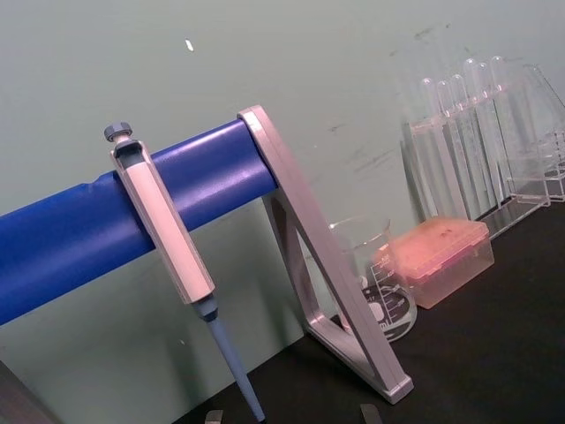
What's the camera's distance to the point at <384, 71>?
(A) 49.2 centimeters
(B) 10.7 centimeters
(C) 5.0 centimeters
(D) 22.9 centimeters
A
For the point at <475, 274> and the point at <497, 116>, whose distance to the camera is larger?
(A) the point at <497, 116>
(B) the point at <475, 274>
A
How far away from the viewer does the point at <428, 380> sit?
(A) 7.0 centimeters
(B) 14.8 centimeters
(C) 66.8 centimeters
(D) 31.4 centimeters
D
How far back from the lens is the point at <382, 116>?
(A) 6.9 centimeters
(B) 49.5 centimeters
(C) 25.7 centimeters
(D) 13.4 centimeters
B
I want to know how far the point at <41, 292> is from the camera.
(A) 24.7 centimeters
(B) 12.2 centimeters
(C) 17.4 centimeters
A
